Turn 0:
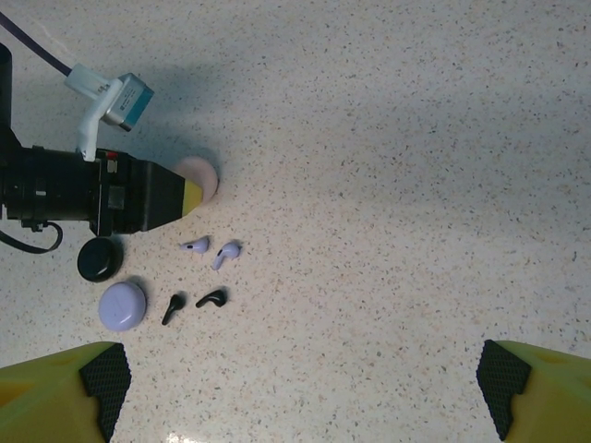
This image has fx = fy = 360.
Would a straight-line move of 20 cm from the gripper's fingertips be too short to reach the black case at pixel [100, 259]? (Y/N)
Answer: Y
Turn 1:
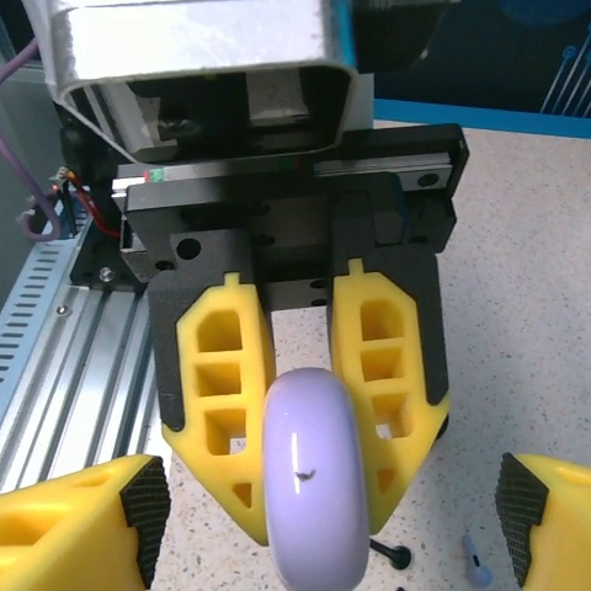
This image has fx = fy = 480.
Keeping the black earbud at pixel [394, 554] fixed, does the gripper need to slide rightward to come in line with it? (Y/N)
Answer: Y
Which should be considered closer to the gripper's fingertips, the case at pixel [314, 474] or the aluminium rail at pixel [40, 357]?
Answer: the case
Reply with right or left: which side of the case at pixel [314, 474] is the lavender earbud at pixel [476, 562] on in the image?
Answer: right
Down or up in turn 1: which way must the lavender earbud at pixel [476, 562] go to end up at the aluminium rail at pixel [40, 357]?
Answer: up
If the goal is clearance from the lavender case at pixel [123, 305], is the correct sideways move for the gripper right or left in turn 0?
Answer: right
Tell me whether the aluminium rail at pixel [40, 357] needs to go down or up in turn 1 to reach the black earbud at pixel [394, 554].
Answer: down
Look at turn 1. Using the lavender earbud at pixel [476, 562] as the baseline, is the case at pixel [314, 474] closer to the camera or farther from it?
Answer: closer
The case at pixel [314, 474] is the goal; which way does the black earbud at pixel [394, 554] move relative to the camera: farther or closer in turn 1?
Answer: closer
